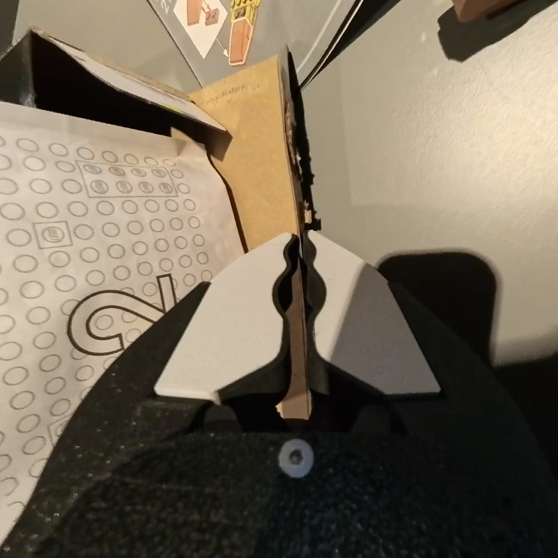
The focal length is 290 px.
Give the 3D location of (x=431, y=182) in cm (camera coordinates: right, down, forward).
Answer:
(6.3, -4.0, 11.3)

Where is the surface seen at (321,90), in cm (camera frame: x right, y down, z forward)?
(2.1, -8.8, 13.0)

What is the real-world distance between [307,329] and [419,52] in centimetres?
12.9

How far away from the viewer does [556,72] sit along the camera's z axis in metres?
0.085

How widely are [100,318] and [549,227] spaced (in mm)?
158

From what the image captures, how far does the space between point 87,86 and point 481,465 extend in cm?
18.0

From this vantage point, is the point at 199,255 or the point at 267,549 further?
the point at 199,255

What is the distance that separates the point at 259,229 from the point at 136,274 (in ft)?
0.218

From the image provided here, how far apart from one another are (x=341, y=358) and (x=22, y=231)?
0.100 meters

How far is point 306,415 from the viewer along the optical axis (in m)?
0.154

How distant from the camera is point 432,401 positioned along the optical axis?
2.41 inches

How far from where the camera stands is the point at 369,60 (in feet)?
0.380

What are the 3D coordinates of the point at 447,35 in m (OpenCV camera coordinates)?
(0.064, -0.092, 0.099)

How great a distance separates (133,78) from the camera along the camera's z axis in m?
0.133

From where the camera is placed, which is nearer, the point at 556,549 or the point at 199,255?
the point at 556,549

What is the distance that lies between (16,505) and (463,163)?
0.176 metres

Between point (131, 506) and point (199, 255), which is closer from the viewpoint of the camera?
point (131, 506)

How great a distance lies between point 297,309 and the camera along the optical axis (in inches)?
5.65

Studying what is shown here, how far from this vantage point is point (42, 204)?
9.6 centimetres

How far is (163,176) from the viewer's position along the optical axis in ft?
0.446

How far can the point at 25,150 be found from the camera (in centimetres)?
9.8
